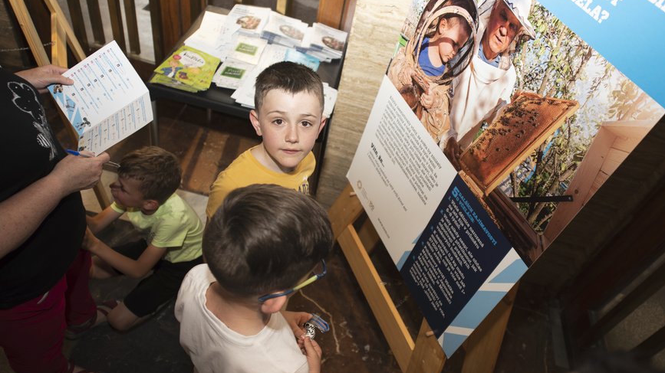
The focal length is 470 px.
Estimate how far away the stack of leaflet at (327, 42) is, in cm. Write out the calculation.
Opposite edges: (305, 36), (344, 49)
True size ≈ 28.2 cm
Size in the image = √((344 − 305)² + (49 − 36)²) = 41 px
Distance = focal length × true size / size in the image = 470 × 28.2 / 41 = 323.3 cm
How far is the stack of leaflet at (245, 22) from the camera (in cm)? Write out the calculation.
Opposite edges: (226, 18), (266, 23)
True size ≈ 27.5 cm
Size in the image = √((266 − 226)² + (23 − 18)²) = 40 px
Distance = focal length × true size / size in the image = 470 × 27.5 / 40 = 323.1 cm
